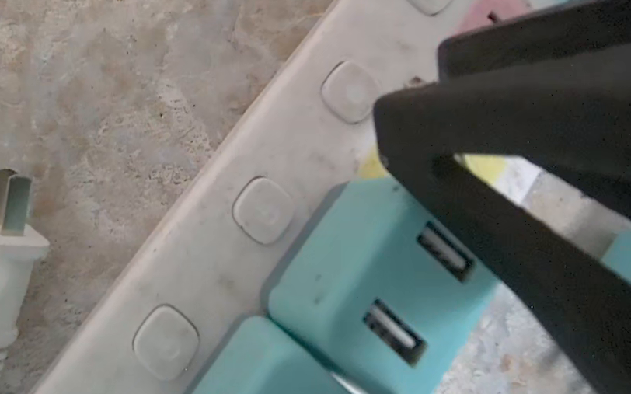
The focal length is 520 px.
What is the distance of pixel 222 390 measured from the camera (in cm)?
11.3

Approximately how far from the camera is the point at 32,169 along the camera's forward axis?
0.149m

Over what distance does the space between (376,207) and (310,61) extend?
0.055 meters

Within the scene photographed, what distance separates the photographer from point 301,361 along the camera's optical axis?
10.7 centimetres

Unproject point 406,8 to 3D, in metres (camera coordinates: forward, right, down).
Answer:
(0.161, 0.026, -0.054)

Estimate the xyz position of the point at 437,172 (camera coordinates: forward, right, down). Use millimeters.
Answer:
(106, 21, -5)

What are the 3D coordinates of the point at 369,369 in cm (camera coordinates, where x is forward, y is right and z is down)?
(10.8, 0.8, 2.9)

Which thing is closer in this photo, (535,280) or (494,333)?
(535,280)

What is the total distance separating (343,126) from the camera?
6.02 inches

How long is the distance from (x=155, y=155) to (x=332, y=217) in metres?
0.065

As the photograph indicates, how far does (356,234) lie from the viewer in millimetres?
116

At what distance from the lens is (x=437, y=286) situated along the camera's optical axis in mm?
112

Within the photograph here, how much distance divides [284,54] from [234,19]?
2.1 cm

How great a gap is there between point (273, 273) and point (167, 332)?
3.1cm

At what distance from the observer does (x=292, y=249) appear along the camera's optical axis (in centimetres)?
14.5

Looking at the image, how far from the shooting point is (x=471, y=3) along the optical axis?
0.166 m

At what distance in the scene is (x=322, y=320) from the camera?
0.354ft

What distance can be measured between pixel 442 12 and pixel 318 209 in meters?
0.069

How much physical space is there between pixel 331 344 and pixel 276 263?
0.137 ft
